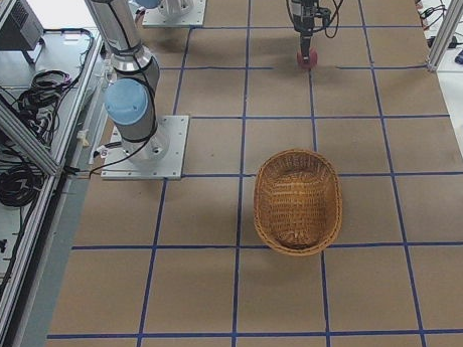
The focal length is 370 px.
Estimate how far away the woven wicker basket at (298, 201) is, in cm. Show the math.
Opposite edges: (254, 201), (341, 201)
Real size: about 24.9 cm
Size in the image = 341 - 254 = 87 px
Depth = focal length * real size / size in the image = 370 * 24.9 / 87 = 105.9 cm
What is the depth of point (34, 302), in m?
1.79
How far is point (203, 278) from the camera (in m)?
1.02
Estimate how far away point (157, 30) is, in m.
1.53
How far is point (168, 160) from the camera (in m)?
1.20
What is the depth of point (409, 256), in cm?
104.6
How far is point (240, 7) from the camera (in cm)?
162.1
